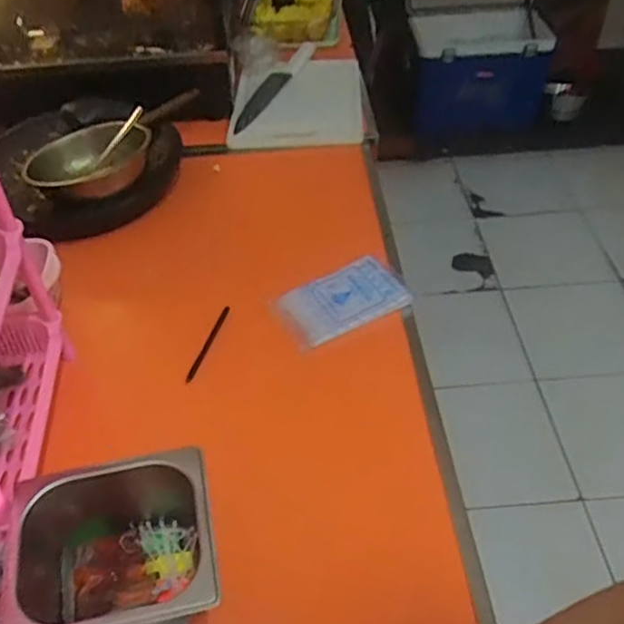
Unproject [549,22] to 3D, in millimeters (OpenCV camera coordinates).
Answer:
(914, -1106, 2630)

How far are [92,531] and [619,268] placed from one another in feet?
7.080

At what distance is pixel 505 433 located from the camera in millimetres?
1881

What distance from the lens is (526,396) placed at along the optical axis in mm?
1895

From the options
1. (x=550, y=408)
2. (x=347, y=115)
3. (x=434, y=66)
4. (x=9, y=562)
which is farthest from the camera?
(x=434, y=66)

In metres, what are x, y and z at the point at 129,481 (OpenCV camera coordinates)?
(-0.176, 0.164, 0.623)

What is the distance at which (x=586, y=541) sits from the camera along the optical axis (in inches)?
62.70

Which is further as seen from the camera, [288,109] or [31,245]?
[288,109]

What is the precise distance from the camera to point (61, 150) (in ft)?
3.717

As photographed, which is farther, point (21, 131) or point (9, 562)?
point (21, 131)

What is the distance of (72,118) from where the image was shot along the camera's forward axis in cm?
120.8

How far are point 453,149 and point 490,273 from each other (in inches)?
25.42

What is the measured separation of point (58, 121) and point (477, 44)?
1884mm

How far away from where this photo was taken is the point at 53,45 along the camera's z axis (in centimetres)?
124.3

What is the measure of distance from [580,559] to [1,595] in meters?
1.447

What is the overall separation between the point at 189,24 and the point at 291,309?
0.735m

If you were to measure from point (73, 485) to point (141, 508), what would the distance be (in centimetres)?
7.5

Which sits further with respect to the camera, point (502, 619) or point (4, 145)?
point (502, 619)

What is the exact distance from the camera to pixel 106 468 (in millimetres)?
612

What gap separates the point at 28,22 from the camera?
123.1 cm

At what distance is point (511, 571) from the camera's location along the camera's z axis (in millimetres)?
1588

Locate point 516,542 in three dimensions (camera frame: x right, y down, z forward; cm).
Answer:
(51.9, 58.6, 161.7)

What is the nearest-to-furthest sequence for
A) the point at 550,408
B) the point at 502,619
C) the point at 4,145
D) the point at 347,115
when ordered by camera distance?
the point at 4,145 → the point at 347,115 → the point at 502,619 → the point at 550,408
